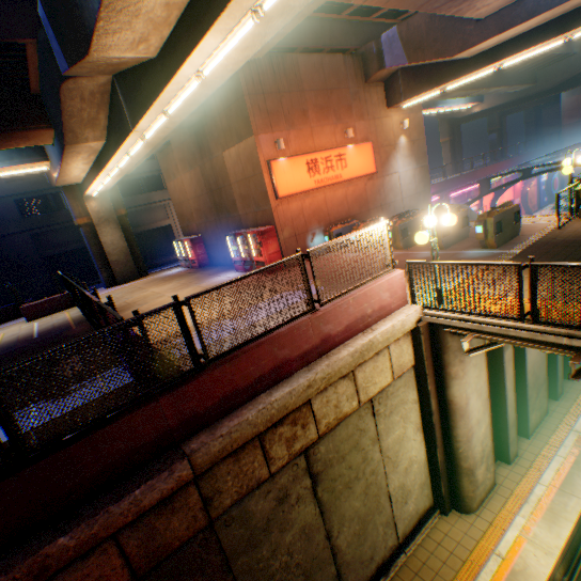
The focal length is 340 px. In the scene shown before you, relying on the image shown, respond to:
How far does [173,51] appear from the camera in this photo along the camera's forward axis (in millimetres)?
7189

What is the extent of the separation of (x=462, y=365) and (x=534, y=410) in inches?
221

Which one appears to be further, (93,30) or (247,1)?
(93,30)

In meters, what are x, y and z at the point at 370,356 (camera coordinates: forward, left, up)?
(7.18, -1.67, -1.39)

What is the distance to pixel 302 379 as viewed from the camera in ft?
20.3

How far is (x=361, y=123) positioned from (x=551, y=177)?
35222 millimetres

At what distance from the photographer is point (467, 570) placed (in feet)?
26.7

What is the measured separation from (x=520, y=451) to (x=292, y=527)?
8655 mm

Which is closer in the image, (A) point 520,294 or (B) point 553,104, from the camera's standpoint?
(A) point 520,294

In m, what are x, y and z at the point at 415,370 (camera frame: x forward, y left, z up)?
(8.53, -3.13, -2.00)

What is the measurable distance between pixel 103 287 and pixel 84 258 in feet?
37.0

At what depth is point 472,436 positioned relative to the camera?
894 centimetres

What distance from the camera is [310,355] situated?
667cm

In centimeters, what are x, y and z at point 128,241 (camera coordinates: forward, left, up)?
(2439, 1160, 345)

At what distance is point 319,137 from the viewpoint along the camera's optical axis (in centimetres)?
1652

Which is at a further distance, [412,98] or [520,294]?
[412,98]

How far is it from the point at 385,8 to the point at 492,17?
566 centimetres

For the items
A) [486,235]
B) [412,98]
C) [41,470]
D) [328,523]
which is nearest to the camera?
[41,470]

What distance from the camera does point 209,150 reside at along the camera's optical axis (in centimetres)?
1770

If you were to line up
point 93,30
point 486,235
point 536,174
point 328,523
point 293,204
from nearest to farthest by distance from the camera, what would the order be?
point 93,30 → point 328,523 → point 486,235 → point 293,204 → point 536,174

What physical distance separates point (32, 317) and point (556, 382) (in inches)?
984

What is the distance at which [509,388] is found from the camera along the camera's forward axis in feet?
33.1

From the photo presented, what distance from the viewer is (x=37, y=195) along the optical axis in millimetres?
29773
